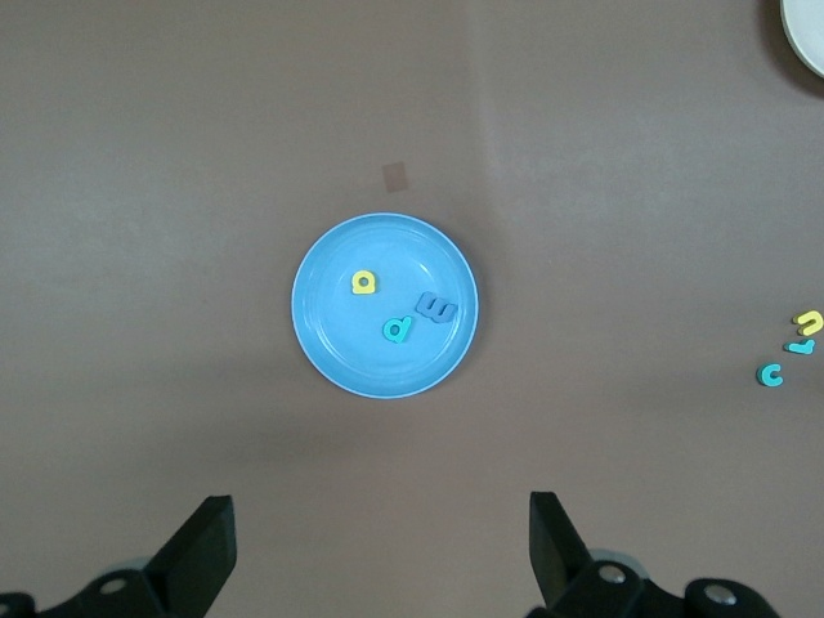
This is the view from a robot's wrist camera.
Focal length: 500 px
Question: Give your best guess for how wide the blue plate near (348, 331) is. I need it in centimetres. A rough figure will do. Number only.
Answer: 20

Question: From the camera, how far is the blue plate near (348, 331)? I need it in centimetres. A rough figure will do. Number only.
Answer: 55

